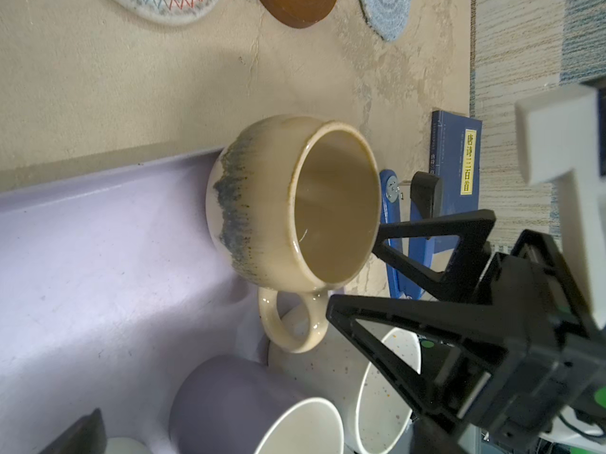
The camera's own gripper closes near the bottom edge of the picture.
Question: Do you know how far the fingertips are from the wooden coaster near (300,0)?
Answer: 10.8 in

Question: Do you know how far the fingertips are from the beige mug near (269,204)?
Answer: 3.7 in

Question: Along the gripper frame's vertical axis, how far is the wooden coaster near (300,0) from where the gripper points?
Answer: up by 5.5 in

